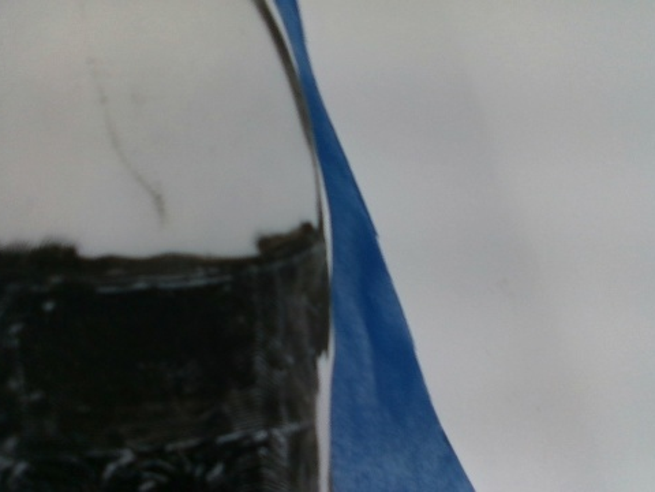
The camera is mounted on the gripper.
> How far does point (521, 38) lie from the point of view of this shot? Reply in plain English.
The camera is 5.4 inches from point (521, 38).
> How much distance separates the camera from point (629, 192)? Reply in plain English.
I'd estimate 6.1 inches.
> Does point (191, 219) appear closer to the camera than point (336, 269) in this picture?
Yes.
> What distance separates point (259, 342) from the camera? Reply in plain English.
The camera is 3.2 inches from point (259, 342).
